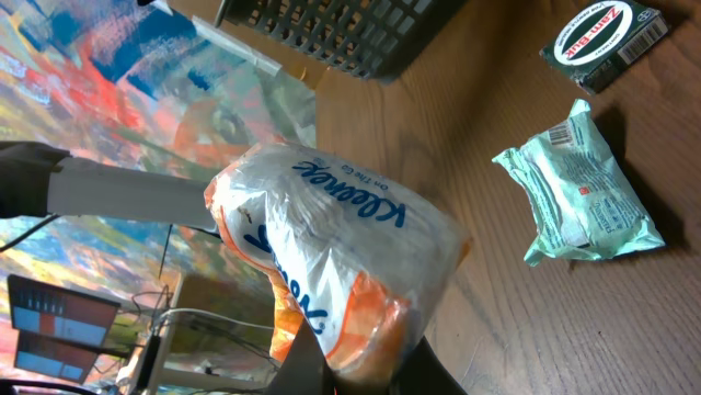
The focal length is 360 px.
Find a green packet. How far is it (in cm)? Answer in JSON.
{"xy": [595, 224], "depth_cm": 22.0}
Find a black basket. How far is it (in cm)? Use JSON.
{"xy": [366, 36], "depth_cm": 51.8}
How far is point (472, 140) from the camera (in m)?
0.385
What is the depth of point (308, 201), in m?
0.084
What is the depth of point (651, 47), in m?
0.262
